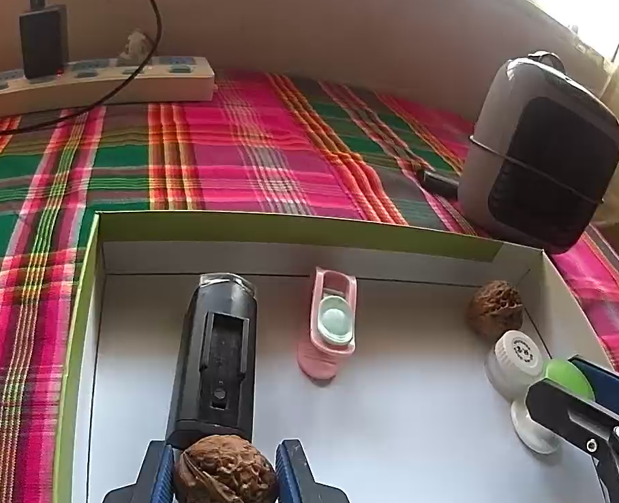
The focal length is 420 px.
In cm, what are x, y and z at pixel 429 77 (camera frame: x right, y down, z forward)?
(16.9, -24.1, 52.6)

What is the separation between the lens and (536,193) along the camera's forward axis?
0.267 m

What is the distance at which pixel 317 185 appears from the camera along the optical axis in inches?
10.89

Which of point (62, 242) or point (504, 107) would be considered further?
point (504, 107)

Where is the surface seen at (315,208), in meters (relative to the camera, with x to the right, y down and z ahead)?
(0.004, -0.026, 0.252)

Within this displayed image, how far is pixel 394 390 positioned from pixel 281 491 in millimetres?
82

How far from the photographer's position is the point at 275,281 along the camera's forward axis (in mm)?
193

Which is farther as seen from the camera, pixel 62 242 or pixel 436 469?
pixel 62 242

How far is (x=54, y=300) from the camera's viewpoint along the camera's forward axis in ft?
0.508

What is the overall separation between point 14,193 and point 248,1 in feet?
1.107

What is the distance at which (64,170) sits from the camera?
231mm

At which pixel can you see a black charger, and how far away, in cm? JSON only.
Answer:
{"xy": [43, 42], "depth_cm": 28.3}

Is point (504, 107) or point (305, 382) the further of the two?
point (504, 107)

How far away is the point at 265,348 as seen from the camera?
0.163 m

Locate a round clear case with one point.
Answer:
[333, 326]

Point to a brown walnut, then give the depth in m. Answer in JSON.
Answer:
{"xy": [228, 486], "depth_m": 0.095}

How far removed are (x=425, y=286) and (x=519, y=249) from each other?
0.064m

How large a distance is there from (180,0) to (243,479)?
458mm

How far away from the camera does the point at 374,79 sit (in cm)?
51.3

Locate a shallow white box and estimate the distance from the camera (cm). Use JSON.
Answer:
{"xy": [401, 469], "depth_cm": 13.9}

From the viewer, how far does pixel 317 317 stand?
0.155 meters
